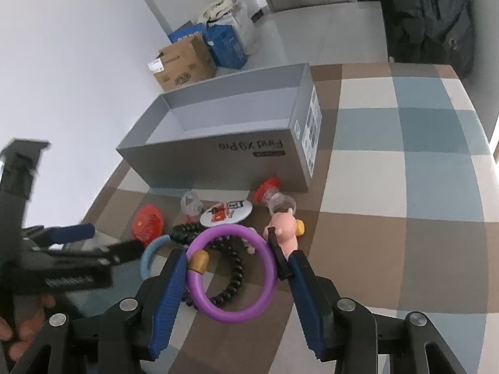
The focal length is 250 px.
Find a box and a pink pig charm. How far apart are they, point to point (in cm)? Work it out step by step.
Box: pixel (251, 134), depth: about 15.7 cm
Pink pig charm: pixel (289, 228), depth: about 15.4 cm
Difference in the image plane: about 6.4 cm
Depth difference = 15.7 - 15.4 = 0.3 cm
Straight-line distance = sqrt(difference in the image plane^2 + depth difference^2) = sqrt(6.4^2 + 0.3^2) = 6.4 cm
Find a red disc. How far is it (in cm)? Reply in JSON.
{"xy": [149, 220], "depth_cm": 22.5}
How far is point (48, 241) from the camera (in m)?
0.193
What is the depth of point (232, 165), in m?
0.191
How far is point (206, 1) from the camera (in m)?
1.416
